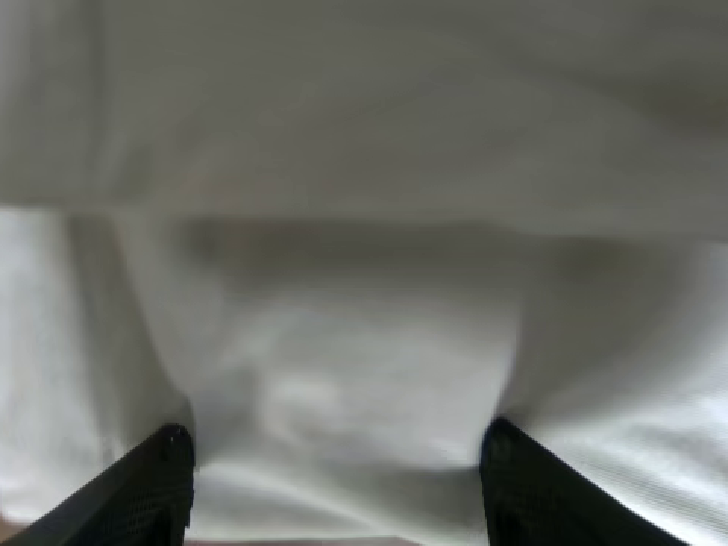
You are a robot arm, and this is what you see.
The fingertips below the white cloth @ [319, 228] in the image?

yes

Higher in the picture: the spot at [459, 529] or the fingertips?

the fingertips

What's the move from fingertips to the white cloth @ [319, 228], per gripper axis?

0 mm to the left, 43 mm up, 5 mm forward

